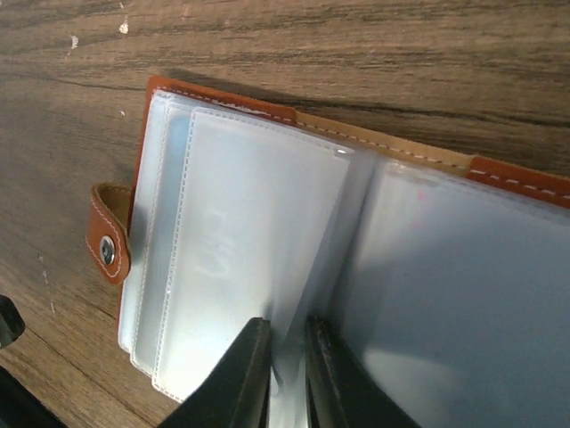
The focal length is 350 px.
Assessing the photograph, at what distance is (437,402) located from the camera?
0.238 ft

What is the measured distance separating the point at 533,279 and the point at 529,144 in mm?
27

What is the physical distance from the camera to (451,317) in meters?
0.07

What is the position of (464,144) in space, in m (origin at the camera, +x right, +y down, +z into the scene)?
(0.039, -0.015, 0.075)

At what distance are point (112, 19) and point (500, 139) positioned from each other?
0.14 meters

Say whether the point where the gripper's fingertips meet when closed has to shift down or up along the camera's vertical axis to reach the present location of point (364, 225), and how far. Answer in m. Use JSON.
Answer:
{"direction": "up", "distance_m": 0.032}

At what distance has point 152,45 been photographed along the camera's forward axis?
12.0 centimetres

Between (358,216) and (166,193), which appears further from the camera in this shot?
(166,193)

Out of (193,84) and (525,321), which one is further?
(193,84)

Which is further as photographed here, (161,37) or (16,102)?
(16,102)

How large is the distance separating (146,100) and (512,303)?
4.45 inches

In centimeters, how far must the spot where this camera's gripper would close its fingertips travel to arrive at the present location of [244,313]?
1.4

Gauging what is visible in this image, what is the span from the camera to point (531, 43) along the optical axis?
6.7cm

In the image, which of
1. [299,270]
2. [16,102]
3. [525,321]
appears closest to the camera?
[525,321]

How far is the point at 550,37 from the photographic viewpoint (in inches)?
2.57

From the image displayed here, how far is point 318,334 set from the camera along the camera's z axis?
0.08m

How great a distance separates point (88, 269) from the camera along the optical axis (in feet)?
0.52

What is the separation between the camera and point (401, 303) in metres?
0.07

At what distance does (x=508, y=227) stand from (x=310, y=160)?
0.135 ft

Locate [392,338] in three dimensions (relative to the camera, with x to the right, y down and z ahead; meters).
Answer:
(0.024, 0.027, 0.076)

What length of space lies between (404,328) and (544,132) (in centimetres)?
4.8

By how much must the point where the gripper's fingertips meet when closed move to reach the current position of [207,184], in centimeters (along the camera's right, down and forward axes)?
(-2.3, -4.3, 0.1)

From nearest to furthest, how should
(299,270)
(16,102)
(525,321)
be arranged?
1. (525,321)
2. (299,270)
3. (16,102)

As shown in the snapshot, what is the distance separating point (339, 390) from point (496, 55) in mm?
72

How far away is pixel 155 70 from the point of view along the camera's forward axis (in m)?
0.12

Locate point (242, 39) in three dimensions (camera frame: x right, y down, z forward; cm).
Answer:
(-1.2, -5.1, 10.1)

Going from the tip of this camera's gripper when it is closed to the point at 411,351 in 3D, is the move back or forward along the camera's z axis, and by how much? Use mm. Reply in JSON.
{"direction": "back", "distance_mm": 21}
